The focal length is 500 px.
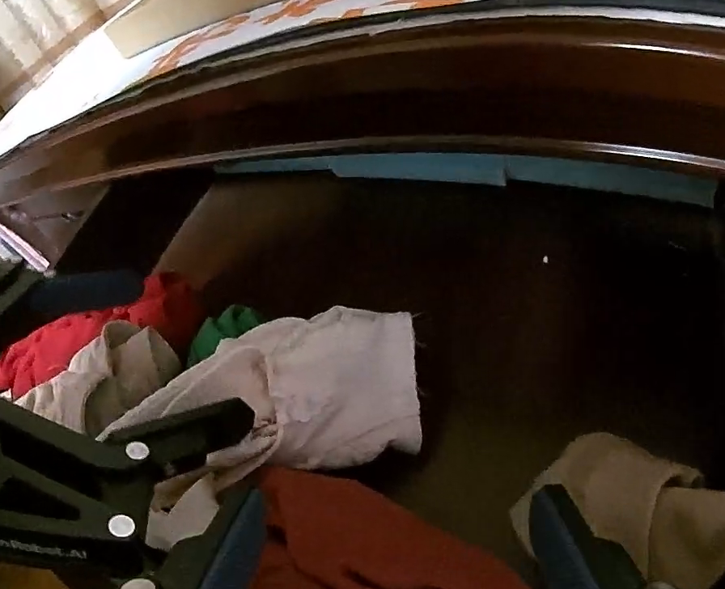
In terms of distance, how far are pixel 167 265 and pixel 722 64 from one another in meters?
0.383

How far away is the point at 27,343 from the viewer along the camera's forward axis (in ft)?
0.873

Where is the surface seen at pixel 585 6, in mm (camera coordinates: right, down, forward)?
(61, -85, 115)

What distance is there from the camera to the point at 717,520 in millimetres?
98

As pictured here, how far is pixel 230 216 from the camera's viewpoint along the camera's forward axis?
0.386 meters

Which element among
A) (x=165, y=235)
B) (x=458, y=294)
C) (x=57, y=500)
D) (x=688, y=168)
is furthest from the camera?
(x=165, y=235)

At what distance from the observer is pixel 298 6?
19.7 centimetres

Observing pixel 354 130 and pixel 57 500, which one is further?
pixel 354 130

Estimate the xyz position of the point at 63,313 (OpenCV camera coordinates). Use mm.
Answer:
(-140, 4, 203)

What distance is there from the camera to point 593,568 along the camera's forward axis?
72 millimetres

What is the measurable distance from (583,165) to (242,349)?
0.206 meters

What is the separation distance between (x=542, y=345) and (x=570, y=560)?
6.16 inches

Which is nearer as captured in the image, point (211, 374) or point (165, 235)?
point (211, 374)

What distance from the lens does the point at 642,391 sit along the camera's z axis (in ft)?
0.627

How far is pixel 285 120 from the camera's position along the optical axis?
0.645ft

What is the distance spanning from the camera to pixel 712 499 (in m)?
0.103

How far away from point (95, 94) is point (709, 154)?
31.1 cm

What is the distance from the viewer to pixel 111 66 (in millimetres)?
298

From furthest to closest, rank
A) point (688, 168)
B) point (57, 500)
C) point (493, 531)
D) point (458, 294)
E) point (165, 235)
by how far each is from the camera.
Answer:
1. point (165, 235)
2. point (458, 294)
3. point (493, 531)
4. point (688, 168)
5. point (57, 500)

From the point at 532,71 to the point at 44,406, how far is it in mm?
268

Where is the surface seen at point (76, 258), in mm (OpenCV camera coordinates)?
(-212, -33, 326)

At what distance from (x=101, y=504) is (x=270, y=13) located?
211 mm

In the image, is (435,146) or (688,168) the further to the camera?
(435,146)
